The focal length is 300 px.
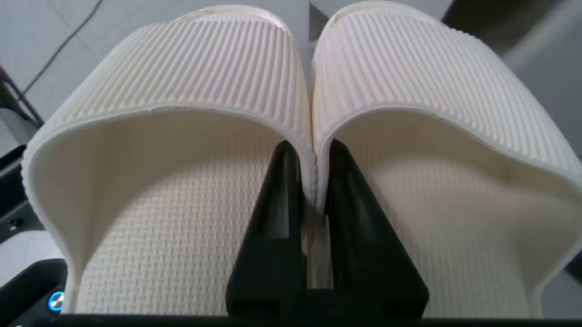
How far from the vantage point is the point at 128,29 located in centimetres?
77.8

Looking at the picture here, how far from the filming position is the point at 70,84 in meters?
0.769

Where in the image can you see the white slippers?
[182,108]
